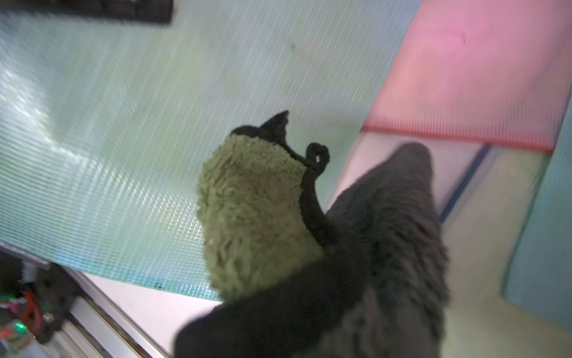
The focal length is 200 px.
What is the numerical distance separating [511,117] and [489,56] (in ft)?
0.20

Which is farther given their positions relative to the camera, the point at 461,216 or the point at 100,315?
the point at 100,315

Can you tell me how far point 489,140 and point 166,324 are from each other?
0.36 meters

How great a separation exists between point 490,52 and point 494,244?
0.17m

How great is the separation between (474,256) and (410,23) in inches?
8.75

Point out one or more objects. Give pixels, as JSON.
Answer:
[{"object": "cloth", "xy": [256, 217]}]

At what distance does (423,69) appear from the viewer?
203 mm

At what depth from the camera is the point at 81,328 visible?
23.0cm

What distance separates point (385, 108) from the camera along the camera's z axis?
7.96 inches

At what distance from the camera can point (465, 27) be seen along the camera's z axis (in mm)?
203

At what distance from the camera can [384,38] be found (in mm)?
210

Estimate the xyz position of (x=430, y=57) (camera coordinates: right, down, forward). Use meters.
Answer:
(0.149, -0.114, 0.204)

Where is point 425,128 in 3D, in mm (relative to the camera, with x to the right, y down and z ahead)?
(138, -45, 195)

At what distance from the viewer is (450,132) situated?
0.19m

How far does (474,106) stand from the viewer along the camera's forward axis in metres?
0.19

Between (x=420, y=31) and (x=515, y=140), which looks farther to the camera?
(x=420, y=31)

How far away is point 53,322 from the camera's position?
22.5 cm
